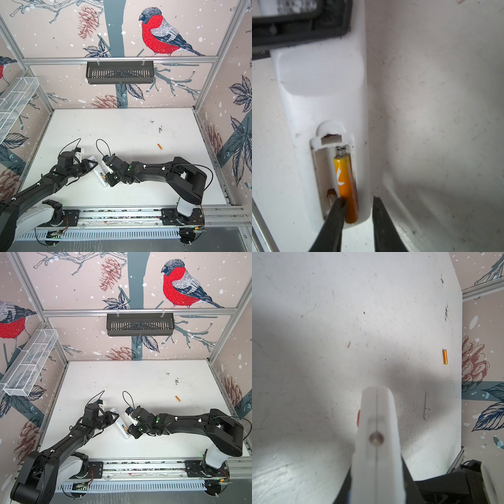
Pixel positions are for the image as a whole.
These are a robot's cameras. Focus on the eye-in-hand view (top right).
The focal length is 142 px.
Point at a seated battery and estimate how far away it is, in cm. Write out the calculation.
Position in the image: (345, 181)
Edges: (340, 151), (352, 223)
Apparent size = sqrt((352 - 340)^2 + (223 - 151)^2) = 73 px
True size: about 4.4 cm
Depth = focal length * true size / apparent size = 142 * 4.4 / 73 = 8.6 cm
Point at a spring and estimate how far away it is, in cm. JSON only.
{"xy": [340, 150], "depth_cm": 8.8}
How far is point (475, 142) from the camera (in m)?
0.103
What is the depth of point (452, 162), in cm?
10.7
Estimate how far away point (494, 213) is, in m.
0.096
